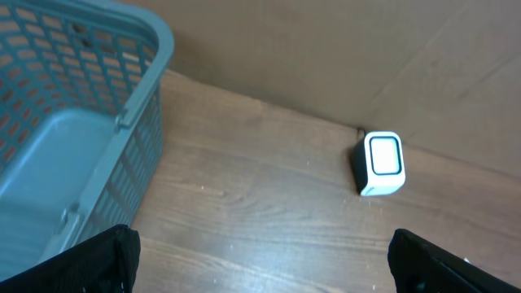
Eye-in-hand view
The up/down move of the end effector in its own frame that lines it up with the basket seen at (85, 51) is 3 cm up.
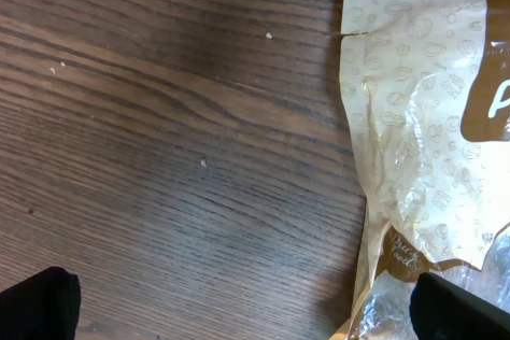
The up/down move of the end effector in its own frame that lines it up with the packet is 5 cm up.
